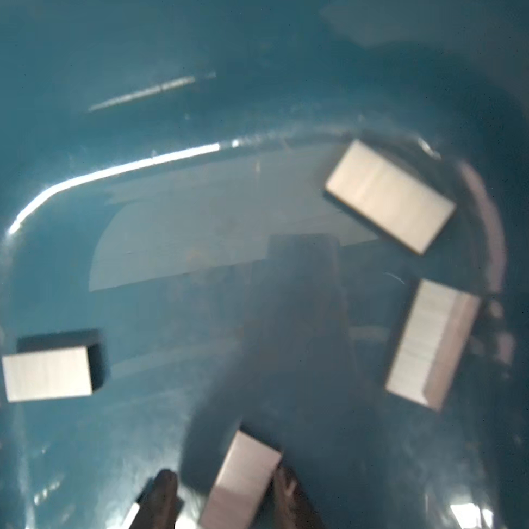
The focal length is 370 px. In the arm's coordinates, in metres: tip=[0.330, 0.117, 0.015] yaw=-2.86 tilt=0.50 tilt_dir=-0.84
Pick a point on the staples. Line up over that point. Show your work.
Staples: pixel (241, 490)
Where the gripper would land: (220, 486)
Error right in the picture ~ 0.006 m
Error up in the picture ~ -0.001 m
Picture right, in the arm's axes = (cos(yaw), sin(yaw)) = (cos(-2.86), sin(-2.86)) = (-0.961, -0.278)
Picture up, in the arm's axes = (-sin(yaw), cos(yaw)) = (0.278, -0.961)
Move = error right * picture right + error up * picture up = 0.006 * (-0.961, -0.278) + (-0.001) * (0.278, -0.961) = (-0.006, -0.001) m
New position = tip + move = (0.330, 0.117) + (-0.006, -0.001) = (0.324, 0.116) m
Distance to move = sqrt((-0.006)**2 + (-0.001)**2) = 0.006 m
Lined up before the move (within 0.02 m)? 0.006 < 0.02, so yes
